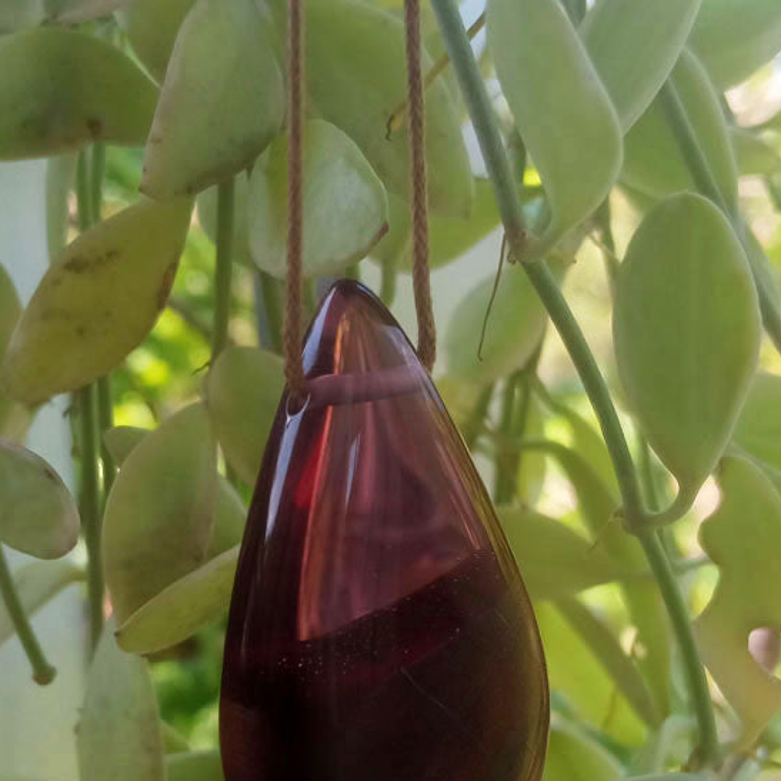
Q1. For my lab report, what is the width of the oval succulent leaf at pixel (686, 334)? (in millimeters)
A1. 12 millimeters

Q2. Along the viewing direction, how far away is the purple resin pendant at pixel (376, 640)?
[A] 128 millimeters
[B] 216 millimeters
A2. A

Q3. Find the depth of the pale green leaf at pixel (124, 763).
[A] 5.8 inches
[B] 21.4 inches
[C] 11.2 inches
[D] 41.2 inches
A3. A

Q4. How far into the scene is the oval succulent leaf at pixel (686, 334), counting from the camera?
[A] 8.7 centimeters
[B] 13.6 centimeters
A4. B

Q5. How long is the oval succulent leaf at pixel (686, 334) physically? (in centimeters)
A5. 2.4 centimeters

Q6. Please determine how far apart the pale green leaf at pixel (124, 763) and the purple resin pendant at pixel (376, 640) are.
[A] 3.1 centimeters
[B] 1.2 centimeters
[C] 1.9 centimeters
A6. A

